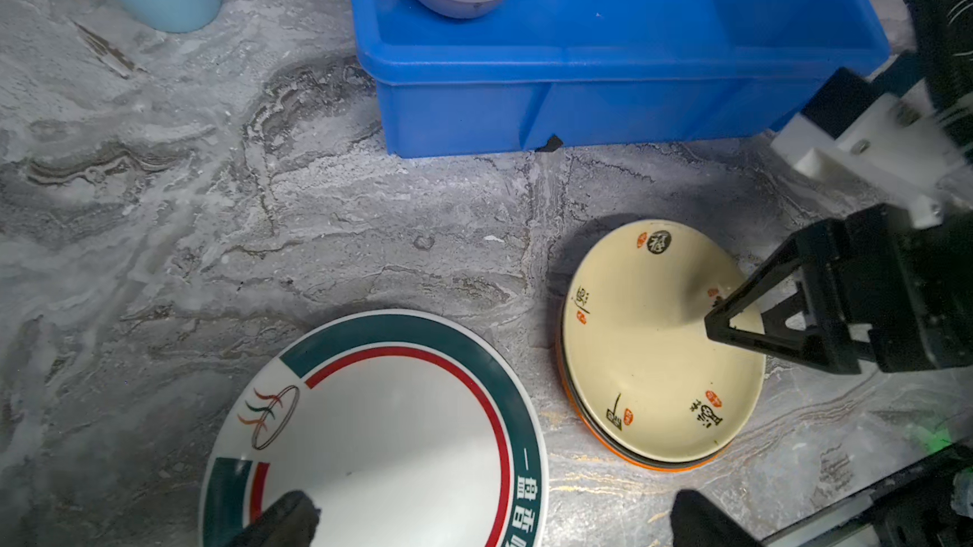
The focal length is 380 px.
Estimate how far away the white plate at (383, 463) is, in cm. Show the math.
Physical size ≈ 18.1 cm
Edges: (201, 483), (547, 483)
Size in the image = 547 - 201 = 346 px
Depth = focal length × physical size / size in the image = 380 × 18.1 / 346 = 19.9 cm
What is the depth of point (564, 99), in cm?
24.1
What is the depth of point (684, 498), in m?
0.084
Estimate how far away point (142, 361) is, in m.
0.217
